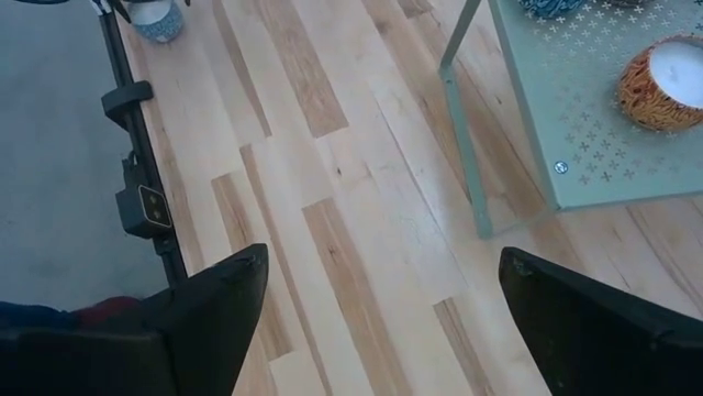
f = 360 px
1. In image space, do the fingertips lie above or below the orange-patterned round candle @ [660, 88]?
Below
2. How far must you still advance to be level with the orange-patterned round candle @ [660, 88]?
0.142 metres
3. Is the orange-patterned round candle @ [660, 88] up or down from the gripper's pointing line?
Up
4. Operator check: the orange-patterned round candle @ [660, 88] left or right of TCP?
Right
